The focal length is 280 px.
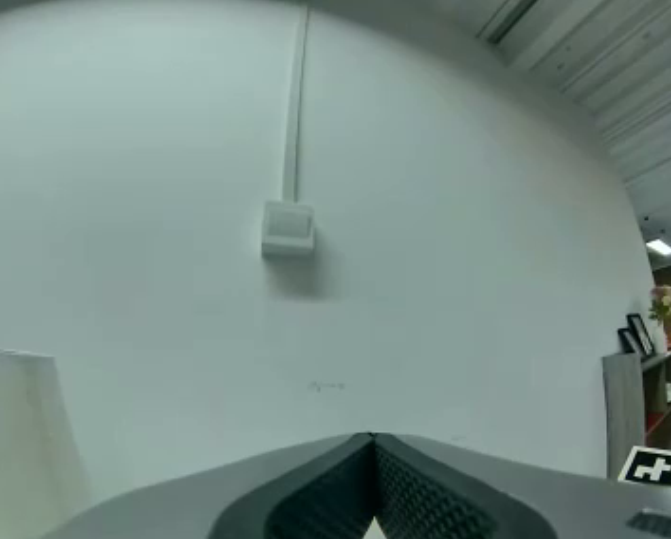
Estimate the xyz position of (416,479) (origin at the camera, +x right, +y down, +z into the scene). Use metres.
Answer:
(0.022, 0.060, 0.068)

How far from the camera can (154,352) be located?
1.334 ft

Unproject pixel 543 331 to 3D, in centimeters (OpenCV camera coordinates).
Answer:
(56.3, 16.2, 64.7)

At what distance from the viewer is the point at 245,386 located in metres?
0.428

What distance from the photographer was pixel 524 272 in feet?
2.257

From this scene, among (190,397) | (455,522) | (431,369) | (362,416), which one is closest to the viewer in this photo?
(455,522)

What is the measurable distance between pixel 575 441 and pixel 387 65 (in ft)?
4.188

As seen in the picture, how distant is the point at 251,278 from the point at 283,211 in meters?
0.124

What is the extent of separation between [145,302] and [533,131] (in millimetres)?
1406

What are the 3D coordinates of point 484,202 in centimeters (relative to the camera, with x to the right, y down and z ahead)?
(40.6, -19.4, 72.3)

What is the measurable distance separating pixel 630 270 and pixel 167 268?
177.6cm

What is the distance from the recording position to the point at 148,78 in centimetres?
55.4

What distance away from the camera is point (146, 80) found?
1.806ft

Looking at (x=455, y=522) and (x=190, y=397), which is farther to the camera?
(x=190, y=397)

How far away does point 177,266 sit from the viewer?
1.500 feet

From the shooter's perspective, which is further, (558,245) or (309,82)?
(558,245)

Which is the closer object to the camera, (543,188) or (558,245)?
(558,245)

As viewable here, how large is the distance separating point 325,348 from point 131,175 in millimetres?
477

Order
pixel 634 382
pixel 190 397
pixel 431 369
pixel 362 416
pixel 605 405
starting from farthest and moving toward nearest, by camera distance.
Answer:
pixel 605 405
pixel 634 382
pixel 431 369
pixel 362 416
pixel 190 397

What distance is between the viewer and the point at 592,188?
104.9 centimetres

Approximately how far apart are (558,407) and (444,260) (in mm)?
532

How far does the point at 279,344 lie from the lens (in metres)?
0.463

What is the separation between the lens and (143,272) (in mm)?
438
